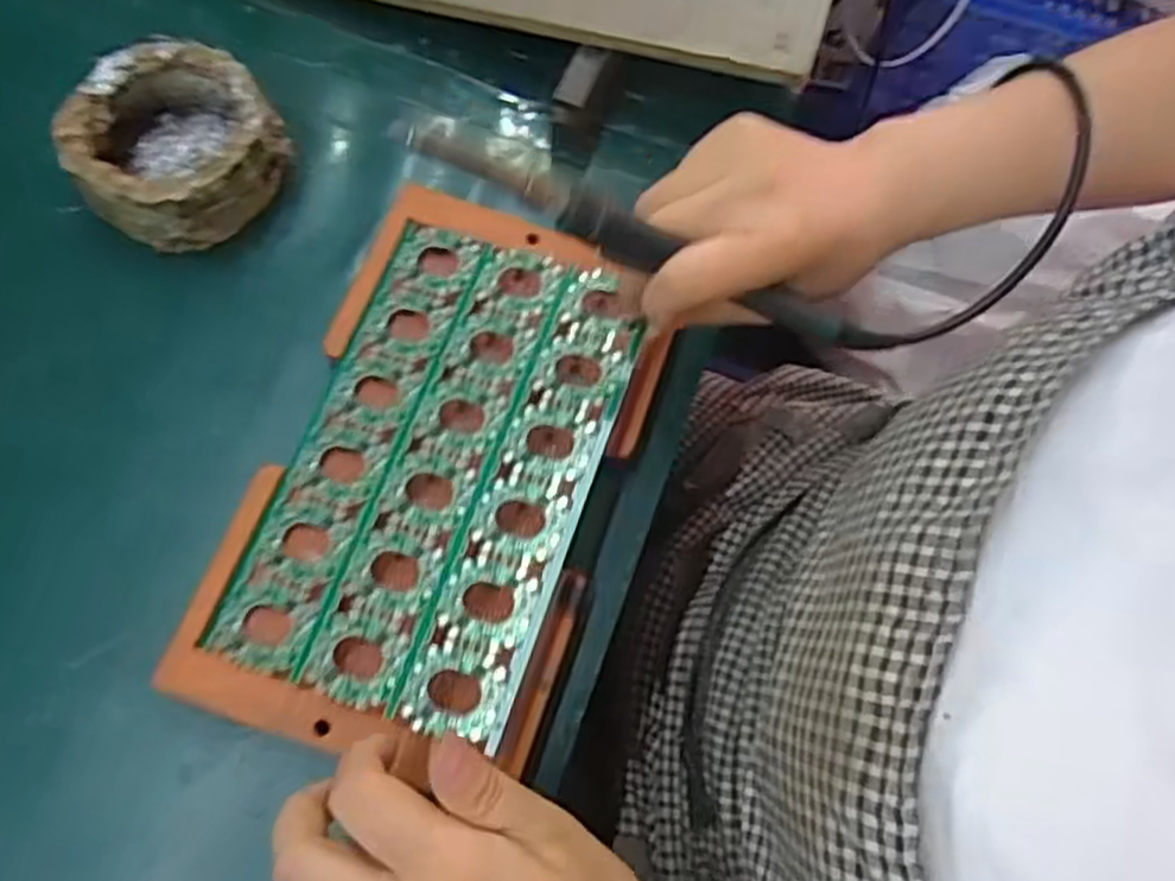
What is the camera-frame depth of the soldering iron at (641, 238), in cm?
30.9
